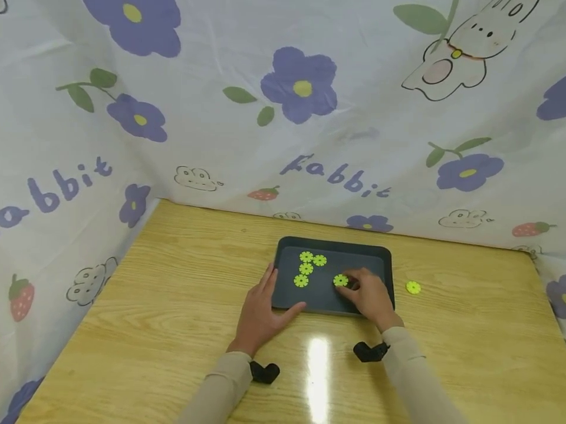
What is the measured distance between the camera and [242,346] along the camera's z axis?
0.528 meters

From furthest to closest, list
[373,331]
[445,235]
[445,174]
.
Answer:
[445,235] → [373,331] → [445,174]

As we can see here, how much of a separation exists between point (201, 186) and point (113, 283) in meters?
0.290

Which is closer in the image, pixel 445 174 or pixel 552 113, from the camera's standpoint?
pixel 552 113

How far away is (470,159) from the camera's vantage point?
18.35 inches

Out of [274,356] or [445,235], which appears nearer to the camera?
[274,356]

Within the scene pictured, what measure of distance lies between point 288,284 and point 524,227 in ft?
1.812

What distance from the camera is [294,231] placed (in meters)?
0.733

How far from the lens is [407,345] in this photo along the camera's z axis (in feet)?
1.414

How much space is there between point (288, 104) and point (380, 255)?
0.448m

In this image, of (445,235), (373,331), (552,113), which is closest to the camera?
(552,113)

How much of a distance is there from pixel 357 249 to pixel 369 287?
172 millimetres

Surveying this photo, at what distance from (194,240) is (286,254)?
226 mm

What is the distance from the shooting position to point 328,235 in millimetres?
716

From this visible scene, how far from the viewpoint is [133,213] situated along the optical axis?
2.377 feet

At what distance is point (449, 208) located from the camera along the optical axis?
23.09 inches

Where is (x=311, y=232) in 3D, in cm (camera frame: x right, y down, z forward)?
(7.2, 5.7, 72.7)

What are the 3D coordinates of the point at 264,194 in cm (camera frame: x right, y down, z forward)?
(-4.1, -4.4, 67.9)

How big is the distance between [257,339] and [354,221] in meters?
0.361

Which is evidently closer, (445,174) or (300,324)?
(445,174)

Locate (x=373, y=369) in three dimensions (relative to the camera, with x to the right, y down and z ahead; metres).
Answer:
(0.174, 0.337, 0.539)

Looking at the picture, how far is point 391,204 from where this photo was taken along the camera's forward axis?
0.616 meters

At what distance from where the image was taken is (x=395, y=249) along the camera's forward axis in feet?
2.281
